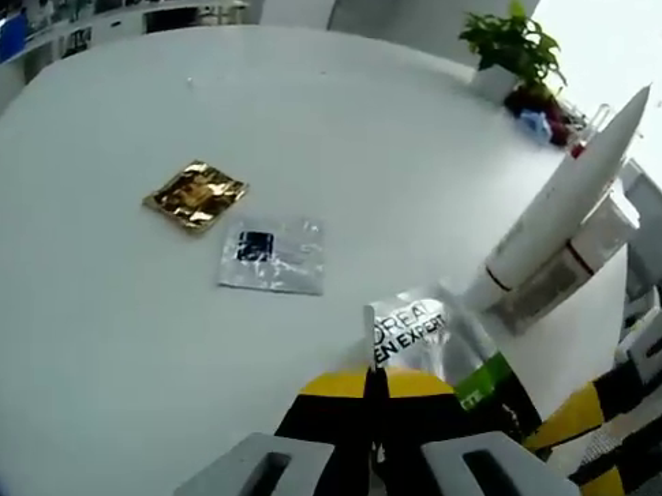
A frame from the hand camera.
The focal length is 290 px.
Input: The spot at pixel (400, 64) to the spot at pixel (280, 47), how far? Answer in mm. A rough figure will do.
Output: Approximately 347 mm
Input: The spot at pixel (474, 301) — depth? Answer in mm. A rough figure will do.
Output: Approximately 183 mm
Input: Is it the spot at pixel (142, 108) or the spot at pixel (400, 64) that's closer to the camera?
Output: The spot at pixel (142, 108)
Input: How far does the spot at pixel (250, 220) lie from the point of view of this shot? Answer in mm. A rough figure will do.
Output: Approximately 196 mm
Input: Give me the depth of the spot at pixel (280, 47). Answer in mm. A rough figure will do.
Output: Approximately 532 mm
